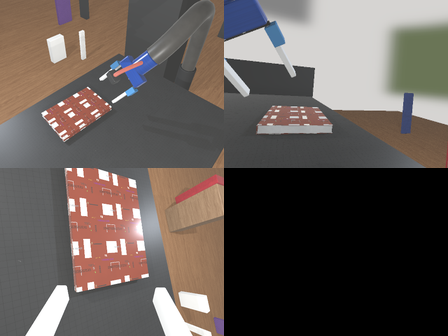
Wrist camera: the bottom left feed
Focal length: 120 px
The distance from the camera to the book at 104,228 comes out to 0.24 m.
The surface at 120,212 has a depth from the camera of 0.27 m.
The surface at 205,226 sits 2.24 m from the camera.
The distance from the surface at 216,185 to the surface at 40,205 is 1.65 m.
